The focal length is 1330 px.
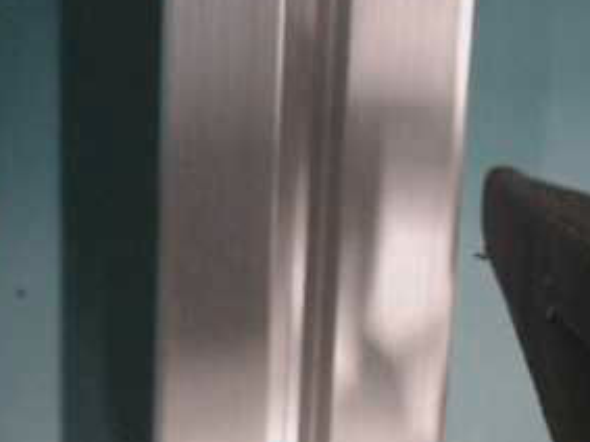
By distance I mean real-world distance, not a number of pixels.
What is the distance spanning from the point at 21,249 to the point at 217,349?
0.185 ft

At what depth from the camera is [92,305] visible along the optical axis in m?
0.18

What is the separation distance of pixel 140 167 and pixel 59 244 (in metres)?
0.02

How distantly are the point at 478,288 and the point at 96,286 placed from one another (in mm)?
52

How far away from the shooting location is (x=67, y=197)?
0.18 meters

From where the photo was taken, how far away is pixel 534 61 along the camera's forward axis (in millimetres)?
175

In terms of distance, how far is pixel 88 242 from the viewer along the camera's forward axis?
0.18 metres

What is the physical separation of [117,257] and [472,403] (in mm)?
53

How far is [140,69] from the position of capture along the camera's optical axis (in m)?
0.17

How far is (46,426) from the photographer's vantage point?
18.8cm

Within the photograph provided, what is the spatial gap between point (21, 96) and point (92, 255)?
0.02m

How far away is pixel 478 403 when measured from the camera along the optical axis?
18.8 centimetres

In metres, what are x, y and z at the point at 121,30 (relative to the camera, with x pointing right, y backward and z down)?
(-0.023, -0.172, -0.025)

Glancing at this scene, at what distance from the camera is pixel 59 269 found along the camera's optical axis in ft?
0.59

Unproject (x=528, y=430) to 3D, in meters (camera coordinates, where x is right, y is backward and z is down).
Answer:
(0.033, -0.190, 0.029)

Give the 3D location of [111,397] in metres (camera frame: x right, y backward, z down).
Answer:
(-0.026, -0.187, 0.025)

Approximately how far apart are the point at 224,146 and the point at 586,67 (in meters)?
0.07

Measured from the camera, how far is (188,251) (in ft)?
0.43
